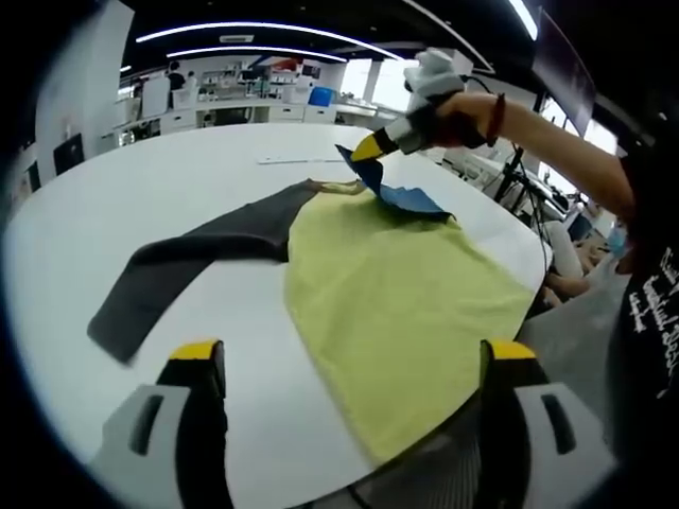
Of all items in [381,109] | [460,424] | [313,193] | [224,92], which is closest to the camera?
[460,424]

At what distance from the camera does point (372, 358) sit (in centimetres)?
18.5

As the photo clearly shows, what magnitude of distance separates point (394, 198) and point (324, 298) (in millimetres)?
294

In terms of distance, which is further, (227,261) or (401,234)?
(401,234)

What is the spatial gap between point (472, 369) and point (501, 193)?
972 mm

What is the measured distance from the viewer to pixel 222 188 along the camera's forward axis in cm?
36.5

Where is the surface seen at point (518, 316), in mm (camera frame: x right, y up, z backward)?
(256, -103, -257)

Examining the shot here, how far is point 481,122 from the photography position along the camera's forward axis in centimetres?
20.0

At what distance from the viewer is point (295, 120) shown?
2137 mm

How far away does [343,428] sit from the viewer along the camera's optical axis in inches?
5.17

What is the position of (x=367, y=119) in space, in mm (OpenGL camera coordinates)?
(274, 1997, -3033)

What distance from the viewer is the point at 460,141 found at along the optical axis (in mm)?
233

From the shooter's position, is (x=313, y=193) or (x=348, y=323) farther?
(x=313, y=193)

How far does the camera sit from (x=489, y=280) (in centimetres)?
31.2

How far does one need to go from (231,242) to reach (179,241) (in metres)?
0.07

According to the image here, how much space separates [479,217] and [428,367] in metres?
0.47

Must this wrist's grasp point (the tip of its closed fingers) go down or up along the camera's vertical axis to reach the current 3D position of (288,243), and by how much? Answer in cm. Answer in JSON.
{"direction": "up", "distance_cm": 5.7}

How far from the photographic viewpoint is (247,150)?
556 mm

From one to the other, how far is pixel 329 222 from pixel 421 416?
0.28 m

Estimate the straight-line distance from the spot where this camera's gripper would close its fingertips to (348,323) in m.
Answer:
0.09

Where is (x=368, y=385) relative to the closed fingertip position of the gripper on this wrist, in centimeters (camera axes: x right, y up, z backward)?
(1.9, -6.6, -4.0)

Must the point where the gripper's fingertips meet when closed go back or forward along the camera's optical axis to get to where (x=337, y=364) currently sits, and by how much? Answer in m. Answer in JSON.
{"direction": "forward", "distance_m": 0.051}

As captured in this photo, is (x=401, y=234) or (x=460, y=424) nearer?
(x=460, y=424)

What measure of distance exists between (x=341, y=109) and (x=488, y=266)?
2.78 metres

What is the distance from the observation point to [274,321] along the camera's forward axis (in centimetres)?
19.5

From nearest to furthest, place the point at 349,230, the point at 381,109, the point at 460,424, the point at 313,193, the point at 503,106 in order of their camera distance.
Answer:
the point at 460,424, the point at 503,106, the point at 349,230, the point at 313,193, the point at 381,109

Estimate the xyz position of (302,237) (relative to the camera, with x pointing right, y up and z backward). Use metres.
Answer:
(-0.063, 0.016, -0.295)
